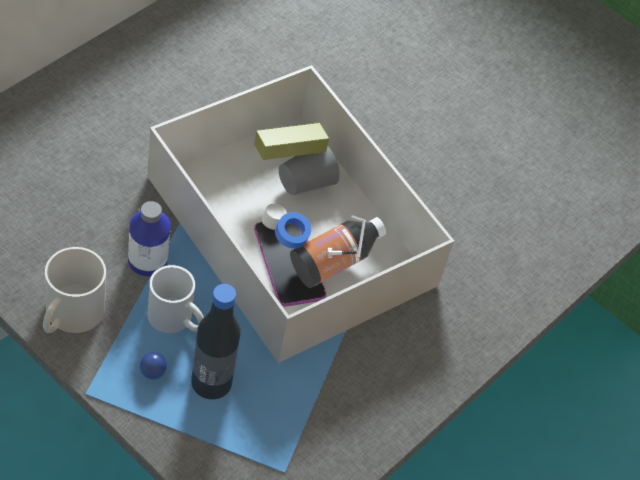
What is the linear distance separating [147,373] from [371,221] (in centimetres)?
42.7

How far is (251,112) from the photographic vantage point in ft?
7.74

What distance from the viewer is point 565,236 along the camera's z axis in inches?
93.72

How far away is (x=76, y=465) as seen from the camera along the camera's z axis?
281.4cm

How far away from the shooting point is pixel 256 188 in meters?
2.35

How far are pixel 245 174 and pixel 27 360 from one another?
0.83m

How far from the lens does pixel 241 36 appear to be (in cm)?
255.1

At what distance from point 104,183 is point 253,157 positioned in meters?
0.25

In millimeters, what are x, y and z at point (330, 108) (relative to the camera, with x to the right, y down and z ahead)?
(17, -214, 2355)

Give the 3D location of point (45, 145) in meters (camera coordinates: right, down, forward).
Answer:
(-0.445, -0.153, 2.346)

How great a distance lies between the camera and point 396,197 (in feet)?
7.48

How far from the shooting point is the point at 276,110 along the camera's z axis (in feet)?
7.86

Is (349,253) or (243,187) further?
(243,187)

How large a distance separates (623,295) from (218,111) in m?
1.22

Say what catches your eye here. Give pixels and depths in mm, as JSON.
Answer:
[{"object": "mug", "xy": [74, 280], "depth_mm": 2180}]

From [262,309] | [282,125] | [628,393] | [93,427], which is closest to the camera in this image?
[262,309]

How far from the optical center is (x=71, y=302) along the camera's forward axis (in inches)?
81.85

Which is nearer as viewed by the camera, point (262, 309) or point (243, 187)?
point (262, 309)
